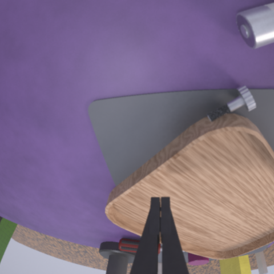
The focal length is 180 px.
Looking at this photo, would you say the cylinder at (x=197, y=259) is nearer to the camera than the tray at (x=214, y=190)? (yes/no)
No

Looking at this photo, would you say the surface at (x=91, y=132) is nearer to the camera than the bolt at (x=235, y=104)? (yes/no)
No

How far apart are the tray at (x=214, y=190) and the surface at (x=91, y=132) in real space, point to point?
~14.4 cm

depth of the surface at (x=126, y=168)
~18.3 cm

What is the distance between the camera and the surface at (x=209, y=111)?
~13.2 cm

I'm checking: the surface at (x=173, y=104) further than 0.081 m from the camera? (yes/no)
Yes

